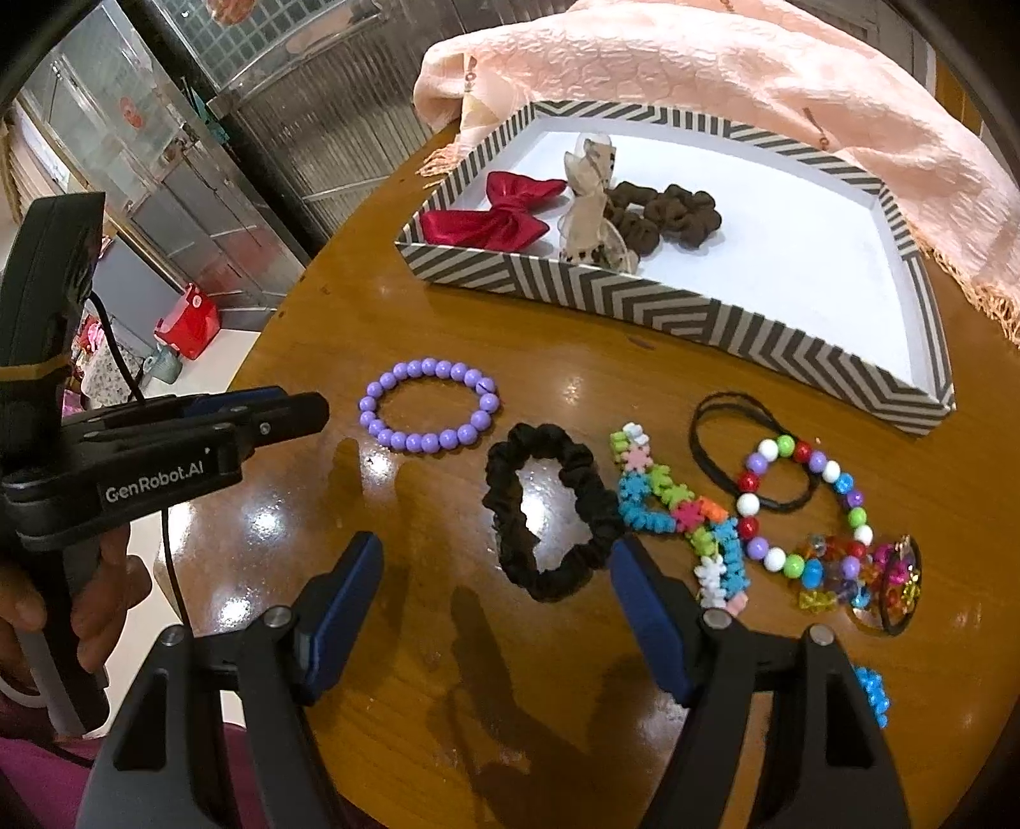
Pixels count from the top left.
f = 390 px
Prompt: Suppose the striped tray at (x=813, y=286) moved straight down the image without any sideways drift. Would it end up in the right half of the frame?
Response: yes

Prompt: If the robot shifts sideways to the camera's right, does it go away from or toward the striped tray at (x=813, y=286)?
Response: toward

